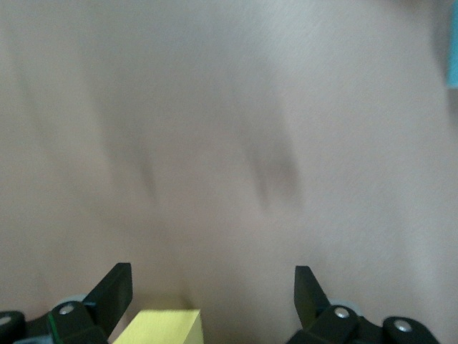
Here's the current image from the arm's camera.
For a straight-on approach to the yellow block, what lateral and vertical repositioning does the gripper need first?
Left 56 millimetres and down 71 millimetres
Report the distance the yellow block lies ahead of the fingertips along the gripper's heading.
62 millimetres
